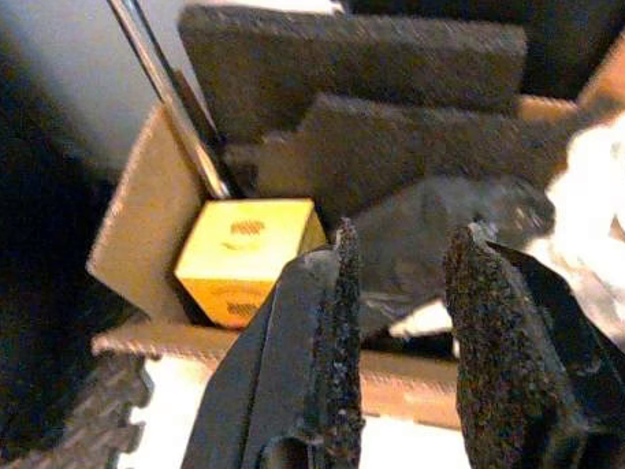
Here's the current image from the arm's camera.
Q: What's the z-distance of point (565, 47) from the camera in mm?
A: approx. 342 mm
Q: What's the z-distance of point (445, 84) from the camera in mm?
A: approx. 357 mm
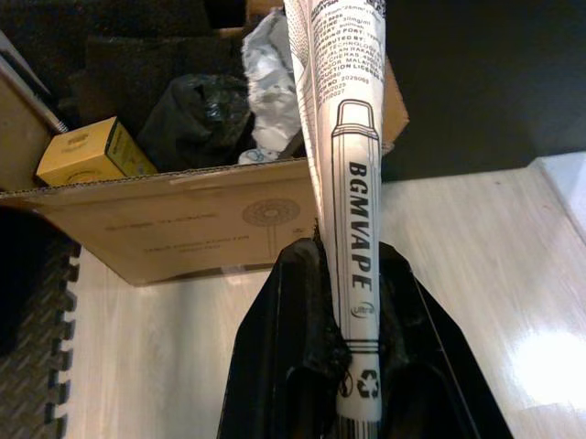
Q: What's the z-distance of the flat white packet at (339, 109) from the camera in mm?
A: approx. 68 mm
Q: What's the z-distance of point (61, 172) from the camera in mm?
A: approx. 459 mm
